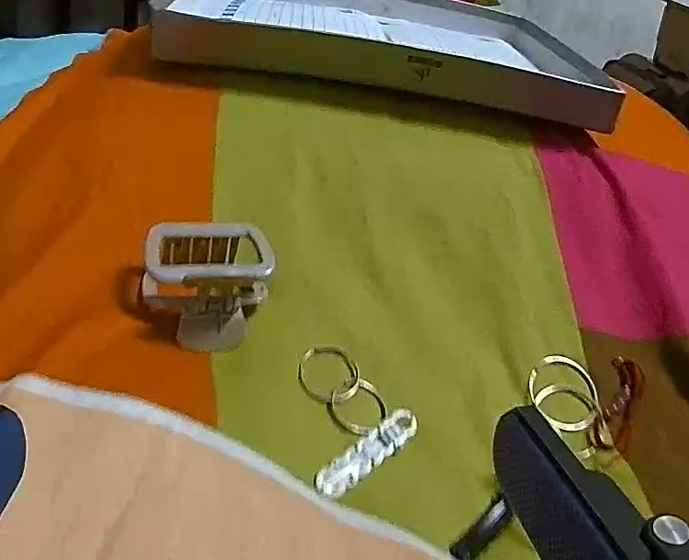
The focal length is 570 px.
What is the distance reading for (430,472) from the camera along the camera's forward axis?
0.821 feet

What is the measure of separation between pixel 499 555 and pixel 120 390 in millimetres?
180

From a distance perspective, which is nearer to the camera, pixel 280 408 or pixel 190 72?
pixel 280 408

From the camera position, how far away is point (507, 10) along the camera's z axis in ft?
6.92

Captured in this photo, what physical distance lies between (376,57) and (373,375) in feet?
0.66

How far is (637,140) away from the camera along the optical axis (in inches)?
17.44

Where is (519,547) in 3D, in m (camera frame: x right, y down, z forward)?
(0.082, 0.120, 0.226)

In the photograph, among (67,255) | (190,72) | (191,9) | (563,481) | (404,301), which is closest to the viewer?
(563,481)

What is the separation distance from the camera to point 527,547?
0.23 m

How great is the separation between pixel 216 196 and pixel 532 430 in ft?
0.81

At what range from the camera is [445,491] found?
0.24m

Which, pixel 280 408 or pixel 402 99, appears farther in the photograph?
pixel 402 99

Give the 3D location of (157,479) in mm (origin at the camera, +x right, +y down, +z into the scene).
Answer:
(-69, 77, 196)

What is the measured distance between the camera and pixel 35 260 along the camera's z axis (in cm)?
25.8

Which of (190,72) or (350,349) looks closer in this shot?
(350,349)

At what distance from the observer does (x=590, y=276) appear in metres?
0.35

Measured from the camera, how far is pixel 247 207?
31.2 cm

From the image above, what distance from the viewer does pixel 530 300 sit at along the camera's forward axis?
33.0 cm

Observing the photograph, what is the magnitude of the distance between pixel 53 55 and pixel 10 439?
0.61 m

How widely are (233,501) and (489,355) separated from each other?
16.7cm

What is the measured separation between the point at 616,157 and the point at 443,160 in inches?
6.35

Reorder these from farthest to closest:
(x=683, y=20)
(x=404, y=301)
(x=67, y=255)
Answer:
(x=683, y=20) > (x=404, y=301) > (x=67, y=255)

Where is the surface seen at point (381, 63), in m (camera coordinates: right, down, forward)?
(0.027, -0.139, 0.347)
